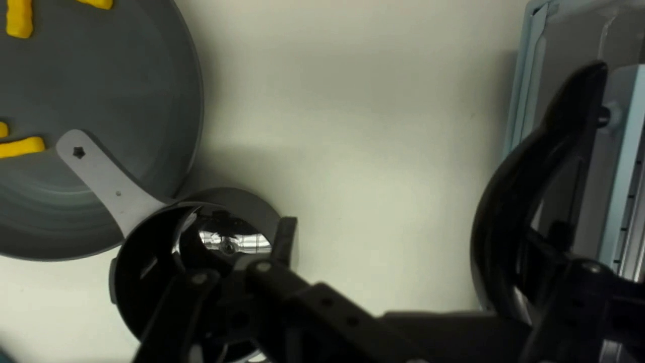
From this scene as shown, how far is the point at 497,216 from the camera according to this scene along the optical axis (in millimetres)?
139

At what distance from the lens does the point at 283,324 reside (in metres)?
0.097

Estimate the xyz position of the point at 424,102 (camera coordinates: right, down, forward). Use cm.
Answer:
(8.2, -6.7, 30.6)

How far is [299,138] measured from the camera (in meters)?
0.311

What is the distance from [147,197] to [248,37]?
148 mm

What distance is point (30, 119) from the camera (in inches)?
11.82

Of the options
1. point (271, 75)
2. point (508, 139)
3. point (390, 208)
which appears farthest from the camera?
point (390, 208)

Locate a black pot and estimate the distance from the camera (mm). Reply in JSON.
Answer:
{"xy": [232, 199], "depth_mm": 265}

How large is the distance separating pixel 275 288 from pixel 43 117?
0.302 m

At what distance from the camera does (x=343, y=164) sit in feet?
1.035

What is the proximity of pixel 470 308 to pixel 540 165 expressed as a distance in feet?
0.805

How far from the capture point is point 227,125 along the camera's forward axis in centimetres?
30.9

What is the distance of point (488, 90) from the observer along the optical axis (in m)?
0.305

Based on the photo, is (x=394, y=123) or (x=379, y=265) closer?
(x=394, y=123)

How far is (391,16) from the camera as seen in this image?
295mm

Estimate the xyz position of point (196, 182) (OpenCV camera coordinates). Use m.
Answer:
(-0.110, 0.000, 0.317)

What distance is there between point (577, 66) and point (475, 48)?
89 millimetres

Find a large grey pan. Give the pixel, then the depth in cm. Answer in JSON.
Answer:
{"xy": [101, 66], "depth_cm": 29.4}

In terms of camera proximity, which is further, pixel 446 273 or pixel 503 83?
pixel 446 273
